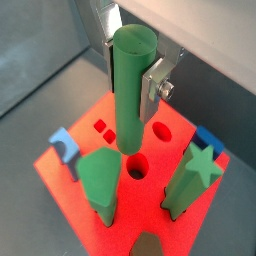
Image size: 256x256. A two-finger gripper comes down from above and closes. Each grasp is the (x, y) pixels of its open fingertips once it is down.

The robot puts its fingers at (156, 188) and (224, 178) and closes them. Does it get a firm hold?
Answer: Yes

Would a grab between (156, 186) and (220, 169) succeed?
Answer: Yes

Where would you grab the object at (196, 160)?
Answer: [[170, 154], [211, 207]]

